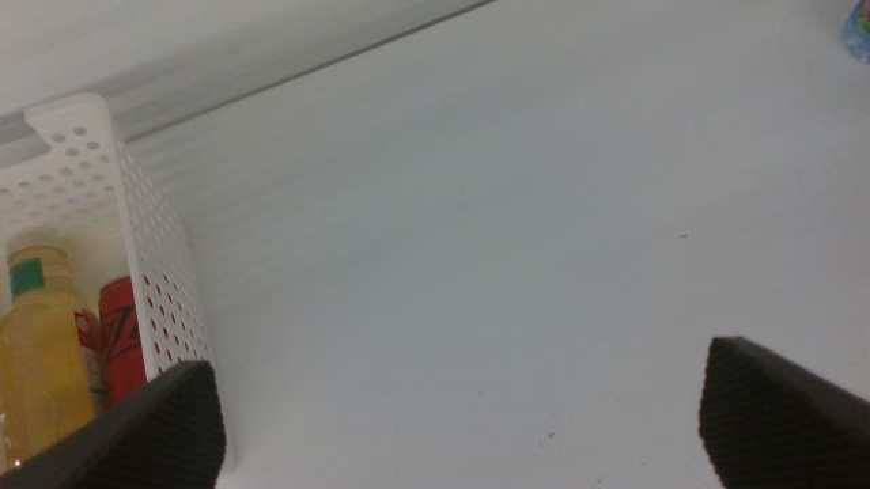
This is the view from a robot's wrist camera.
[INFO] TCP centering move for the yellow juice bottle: Left by 0.252 m, then down by 0.169 m
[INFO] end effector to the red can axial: 0.270 m
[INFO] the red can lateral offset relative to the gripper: Left by 0.216 m
